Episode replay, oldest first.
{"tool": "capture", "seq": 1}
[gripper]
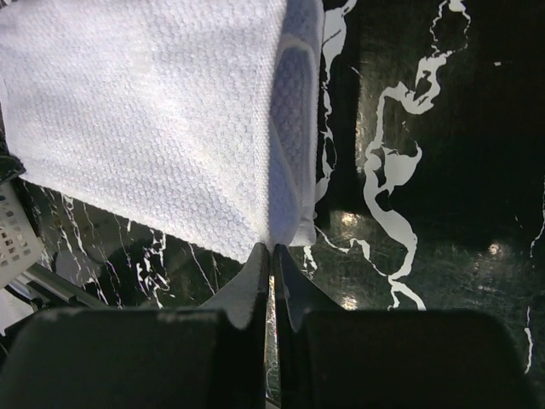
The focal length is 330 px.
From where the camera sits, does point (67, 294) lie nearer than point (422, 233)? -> No.
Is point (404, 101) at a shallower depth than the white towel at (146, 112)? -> Yes.
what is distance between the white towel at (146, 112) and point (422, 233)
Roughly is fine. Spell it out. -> Fifteen centimetres.
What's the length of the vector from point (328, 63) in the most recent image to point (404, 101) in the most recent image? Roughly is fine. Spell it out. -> Four centimetres.
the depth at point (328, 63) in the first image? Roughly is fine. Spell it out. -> Fourteen centimetres.
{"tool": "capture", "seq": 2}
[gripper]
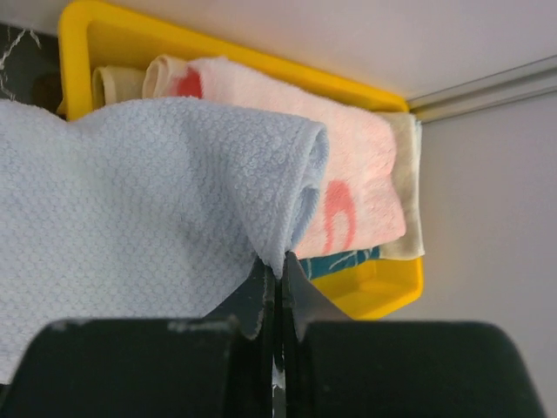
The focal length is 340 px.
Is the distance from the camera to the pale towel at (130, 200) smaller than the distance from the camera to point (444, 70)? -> Yes.
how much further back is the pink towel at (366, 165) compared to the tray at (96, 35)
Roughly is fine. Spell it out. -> Thirteen centimetres.
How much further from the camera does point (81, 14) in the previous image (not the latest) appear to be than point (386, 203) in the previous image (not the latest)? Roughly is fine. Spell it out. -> Four centimetres.
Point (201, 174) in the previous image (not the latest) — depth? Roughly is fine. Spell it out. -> Seventeen centimetres.
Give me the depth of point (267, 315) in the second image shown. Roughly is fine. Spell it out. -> Eight centimetres.
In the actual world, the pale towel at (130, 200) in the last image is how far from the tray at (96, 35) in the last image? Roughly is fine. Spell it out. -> Eleven centimetres.
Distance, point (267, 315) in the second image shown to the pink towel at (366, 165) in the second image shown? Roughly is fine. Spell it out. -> Twenty-six centimetres.
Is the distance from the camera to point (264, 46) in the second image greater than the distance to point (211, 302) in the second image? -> Yes.
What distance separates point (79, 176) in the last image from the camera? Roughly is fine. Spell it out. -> Fifteen centimetres.
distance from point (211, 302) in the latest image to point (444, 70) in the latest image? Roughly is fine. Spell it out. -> Thirty-two centimetres.
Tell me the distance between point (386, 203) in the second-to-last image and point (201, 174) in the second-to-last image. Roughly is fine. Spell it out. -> Nine centimetres.
